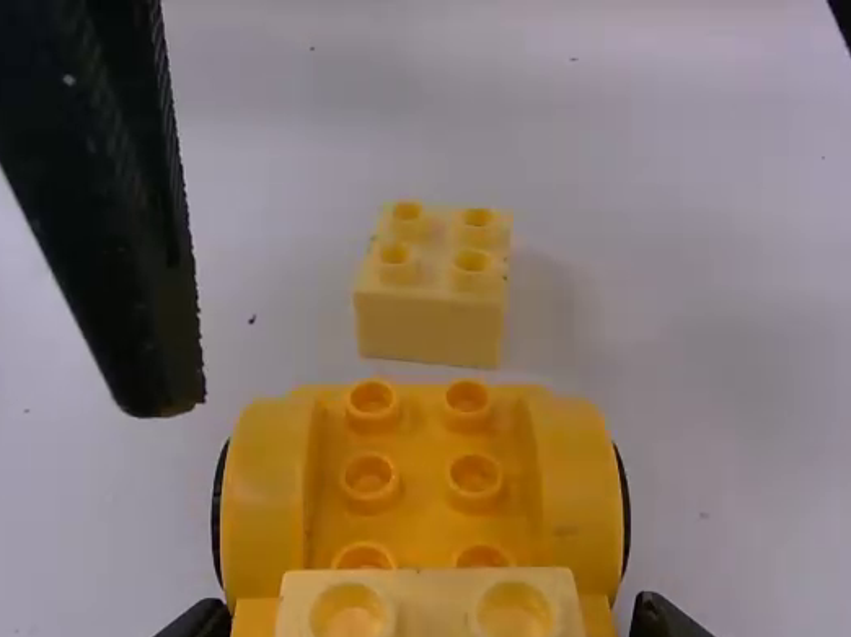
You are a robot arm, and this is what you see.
### Would the yellow block car need a longer hook than the light yellow block located at [431, 320] to pull it in to the camera?
No.

### Under the rule 'ignore the yellow block car unless it is the farther of it and the light yellow block located at [431, 320] from the lens', is the yellow block car ignored?
Yes.

### If the photo were read like a map with north at the top, which of the yellow block car or the light yellow block located at [431, 320] would be further north?
The light yellow block.

